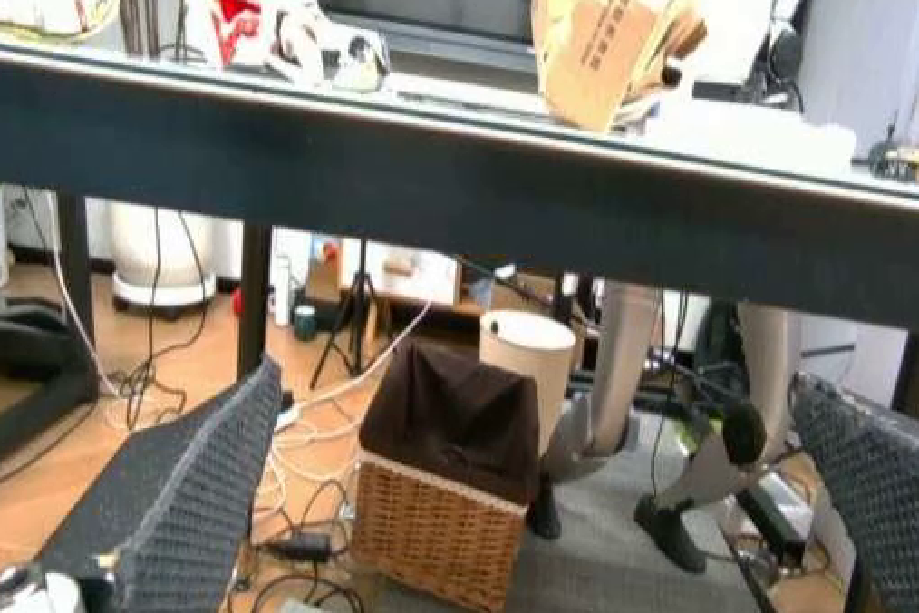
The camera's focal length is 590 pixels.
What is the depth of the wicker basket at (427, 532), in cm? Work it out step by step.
Real size ~ 29.0 cm
Endpoints: (357, 508), (512, 563)
Size in the image = sqrt((512 - 357)**2 + (563 - 508)**2) = 164 px
Distance = focal length * real size / size in the image = 590 * 29.0 / 164 = 104.3 cm
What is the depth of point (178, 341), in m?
2.232
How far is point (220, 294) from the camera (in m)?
2.728
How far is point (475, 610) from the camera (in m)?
1.084
